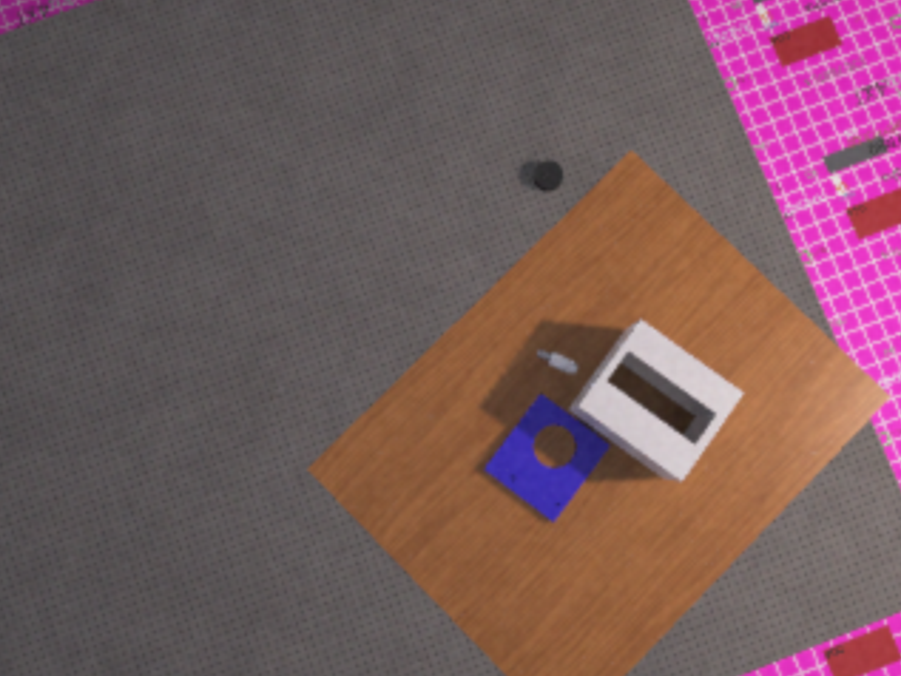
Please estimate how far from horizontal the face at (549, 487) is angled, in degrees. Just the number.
0
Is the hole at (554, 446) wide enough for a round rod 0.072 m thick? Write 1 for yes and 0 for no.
0
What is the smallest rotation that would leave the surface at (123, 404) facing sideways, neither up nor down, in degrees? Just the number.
90
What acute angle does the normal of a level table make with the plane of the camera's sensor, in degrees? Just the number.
83
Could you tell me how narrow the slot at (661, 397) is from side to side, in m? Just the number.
0.036
